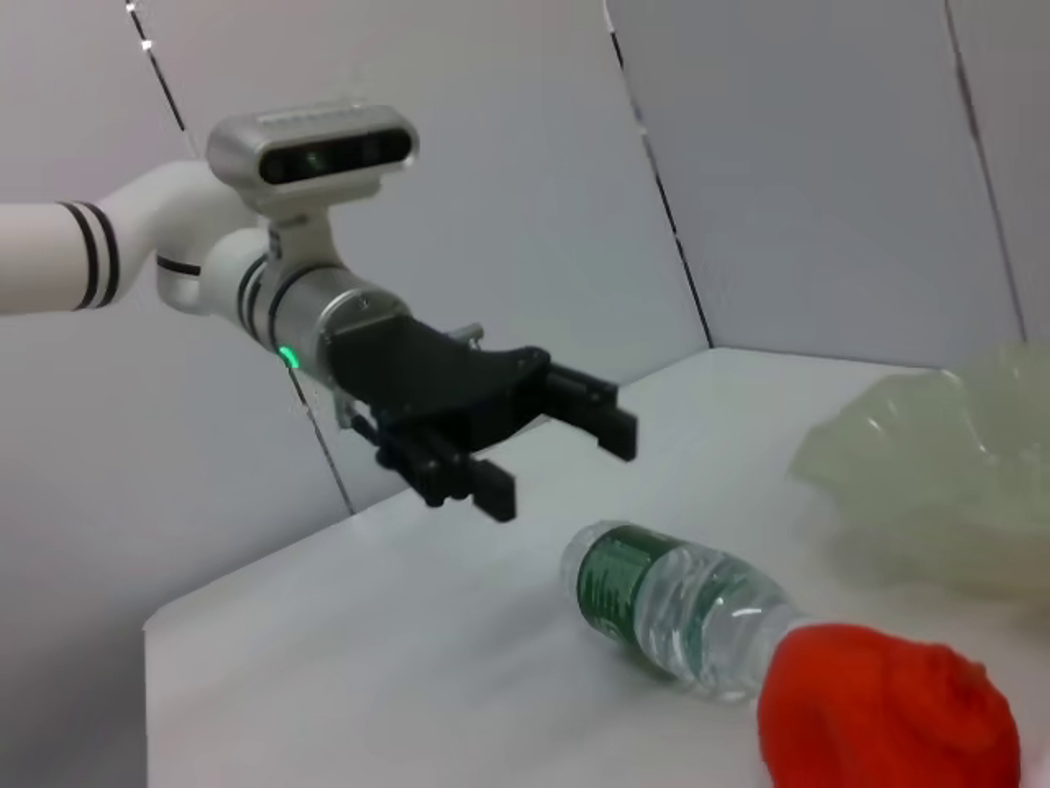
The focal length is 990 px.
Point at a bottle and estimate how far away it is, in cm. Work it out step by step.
Pixel: (680, 608)
Endpoints: (643, 654), (710, 549)
Span in pixels = sqrt((710 - 643)**2 + (654 - 549)**2) = 125 px
Physical span ~ 5.8 cm
Distance from the camera = focal length * physical span / span in pixels = 990 * 5.8 / 125 = 45.9 cm
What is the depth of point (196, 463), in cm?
88.2
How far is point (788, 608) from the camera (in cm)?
42.8
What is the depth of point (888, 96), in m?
0.673
